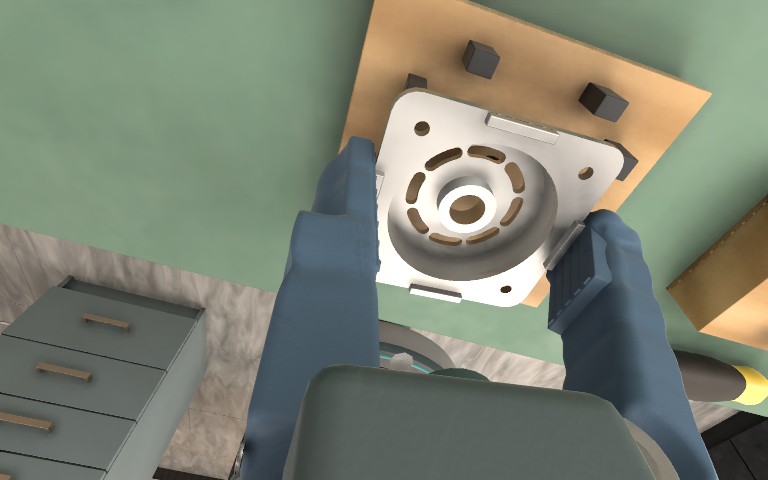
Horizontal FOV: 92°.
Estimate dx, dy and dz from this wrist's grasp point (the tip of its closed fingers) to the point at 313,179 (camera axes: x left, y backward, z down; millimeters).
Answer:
(34, -67, -10)

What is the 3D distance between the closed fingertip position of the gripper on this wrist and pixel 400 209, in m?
0.020

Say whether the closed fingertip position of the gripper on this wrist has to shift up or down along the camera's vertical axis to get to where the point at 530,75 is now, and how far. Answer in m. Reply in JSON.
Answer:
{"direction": "up", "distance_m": 0.042}

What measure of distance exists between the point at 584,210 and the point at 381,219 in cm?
7.6

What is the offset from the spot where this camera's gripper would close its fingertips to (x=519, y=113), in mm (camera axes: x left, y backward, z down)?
(-65, -12, -30)

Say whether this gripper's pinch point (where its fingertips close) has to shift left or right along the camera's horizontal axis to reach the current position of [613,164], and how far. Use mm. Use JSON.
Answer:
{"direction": "right", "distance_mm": 85}

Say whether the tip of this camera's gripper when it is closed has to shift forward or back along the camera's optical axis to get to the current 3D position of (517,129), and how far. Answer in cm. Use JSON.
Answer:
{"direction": "back", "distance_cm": 3.2}

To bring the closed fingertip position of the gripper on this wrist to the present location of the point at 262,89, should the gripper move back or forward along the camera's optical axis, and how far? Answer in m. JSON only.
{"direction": "forward", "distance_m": 0.038}

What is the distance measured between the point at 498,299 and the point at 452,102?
9.4 cm

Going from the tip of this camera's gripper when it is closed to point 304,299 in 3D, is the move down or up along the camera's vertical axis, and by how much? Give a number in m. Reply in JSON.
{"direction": "down", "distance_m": 0.036}

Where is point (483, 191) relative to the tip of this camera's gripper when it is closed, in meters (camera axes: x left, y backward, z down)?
(-0.045, 0.005, 0.006)

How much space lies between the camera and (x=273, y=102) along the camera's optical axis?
190mm

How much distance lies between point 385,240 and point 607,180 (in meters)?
0.083

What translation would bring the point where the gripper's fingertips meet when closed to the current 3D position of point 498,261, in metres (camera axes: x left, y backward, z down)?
(-0.057, -0.017, 0.034)

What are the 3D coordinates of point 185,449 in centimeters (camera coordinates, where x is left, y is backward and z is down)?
(124.0, -233.7, 130.9)

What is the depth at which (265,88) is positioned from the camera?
0.186 meters

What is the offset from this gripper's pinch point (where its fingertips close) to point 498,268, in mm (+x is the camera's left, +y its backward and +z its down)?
(-57, -14, 37)

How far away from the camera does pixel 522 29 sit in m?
0.142

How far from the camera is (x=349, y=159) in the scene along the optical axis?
12.2 cm

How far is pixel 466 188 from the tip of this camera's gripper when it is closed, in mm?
39
